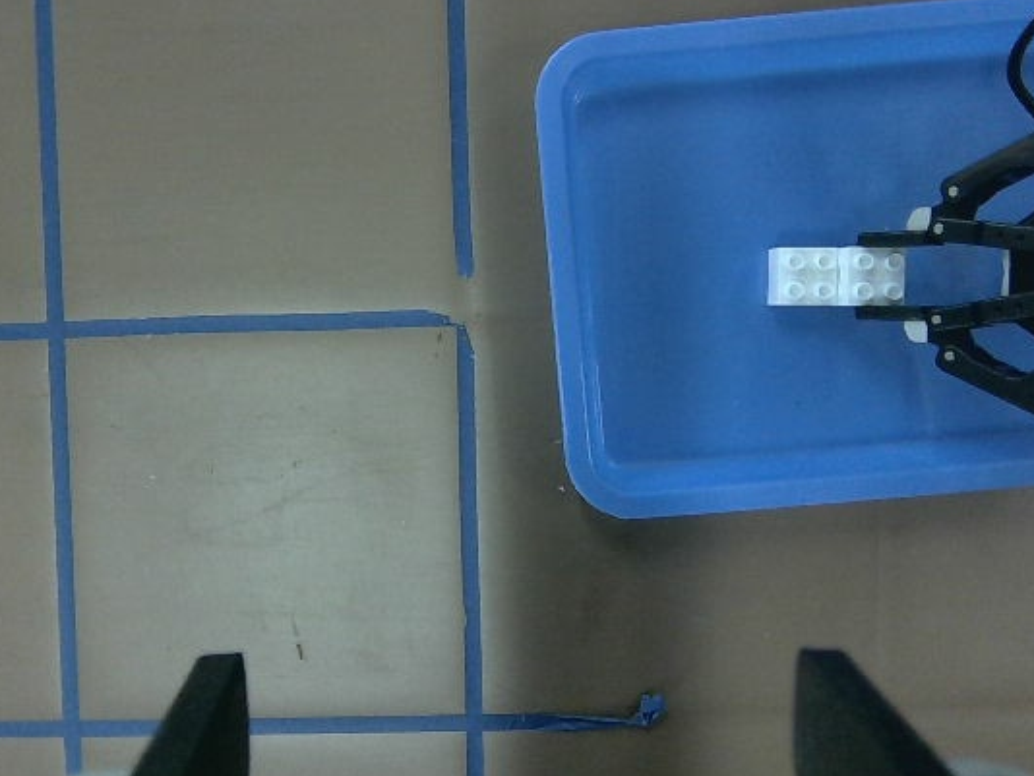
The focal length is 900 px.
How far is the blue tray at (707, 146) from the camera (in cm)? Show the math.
Physical size: about 26.2 cm
Edges: (792, 17), (832, 499)
Size in pixels = sqrt((832 - 792)^2 + (499 - 17)^2) = 484 px
Depth = focal length * physical size / size in pixels = 900 * 26.2 / 484 = 48.7 cm
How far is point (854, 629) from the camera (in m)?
0.522
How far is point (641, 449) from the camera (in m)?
0.521
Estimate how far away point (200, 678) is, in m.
0.134
